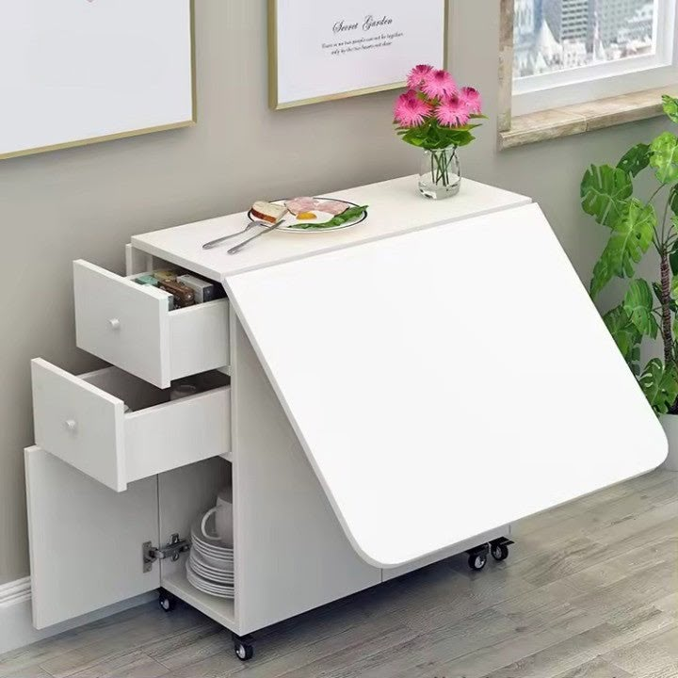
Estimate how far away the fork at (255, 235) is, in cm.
281.8
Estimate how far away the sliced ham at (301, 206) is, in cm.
295.1
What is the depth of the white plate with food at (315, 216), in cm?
290.0
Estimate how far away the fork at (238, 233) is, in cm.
281.5
